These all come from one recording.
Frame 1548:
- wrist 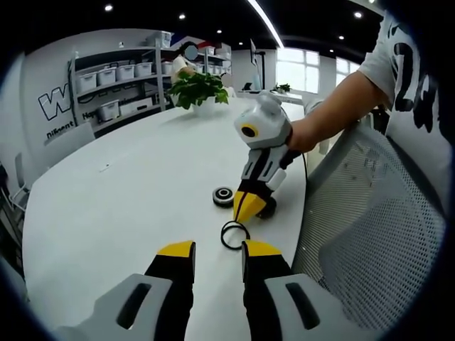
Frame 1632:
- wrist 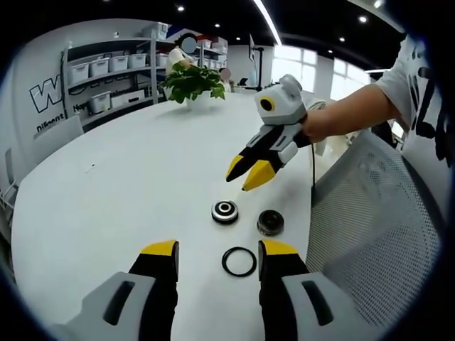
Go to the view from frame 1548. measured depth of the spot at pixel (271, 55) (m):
3.87
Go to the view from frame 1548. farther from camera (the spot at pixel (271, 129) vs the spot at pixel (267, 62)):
spot at pixel (267, 62)
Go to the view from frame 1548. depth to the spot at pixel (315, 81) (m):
3.68
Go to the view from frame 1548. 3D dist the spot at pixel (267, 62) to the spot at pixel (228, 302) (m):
5.86
